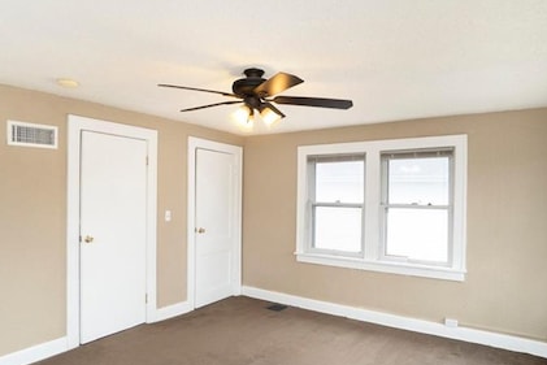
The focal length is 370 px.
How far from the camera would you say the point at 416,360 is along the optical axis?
132 inches

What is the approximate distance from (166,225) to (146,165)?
2.48 feet

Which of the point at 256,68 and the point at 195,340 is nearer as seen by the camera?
the point at 256,68

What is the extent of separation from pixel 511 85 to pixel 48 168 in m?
3.88

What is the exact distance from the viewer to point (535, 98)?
3314 mm

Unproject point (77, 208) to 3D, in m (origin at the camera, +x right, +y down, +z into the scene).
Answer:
(-1.85, 0.25, 3.44)

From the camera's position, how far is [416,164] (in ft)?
14.1

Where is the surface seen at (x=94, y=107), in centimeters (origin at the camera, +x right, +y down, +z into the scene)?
(-176, -73, 360)

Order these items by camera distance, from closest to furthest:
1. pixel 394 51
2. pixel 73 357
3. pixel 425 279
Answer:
pixel 394 51
pixel 73 357
pixel 425 279

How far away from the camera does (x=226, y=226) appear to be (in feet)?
17.1

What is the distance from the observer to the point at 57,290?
3298 mm

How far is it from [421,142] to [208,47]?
9.19 ft

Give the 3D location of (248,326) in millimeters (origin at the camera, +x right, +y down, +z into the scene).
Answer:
(-281, 1608, 4092)

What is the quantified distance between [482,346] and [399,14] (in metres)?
3.39

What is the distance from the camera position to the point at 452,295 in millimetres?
3948

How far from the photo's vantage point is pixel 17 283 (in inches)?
118

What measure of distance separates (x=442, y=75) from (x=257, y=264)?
351 cm

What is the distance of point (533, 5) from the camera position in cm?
176

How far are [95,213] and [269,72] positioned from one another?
2.25m

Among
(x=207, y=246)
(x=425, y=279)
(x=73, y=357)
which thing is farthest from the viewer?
(x=207, y=246)

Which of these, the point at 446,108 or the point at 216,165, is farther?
the point at 216,165

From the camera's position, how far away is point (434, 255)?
13.6ft

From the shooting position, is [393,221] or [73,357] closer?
[73,357]
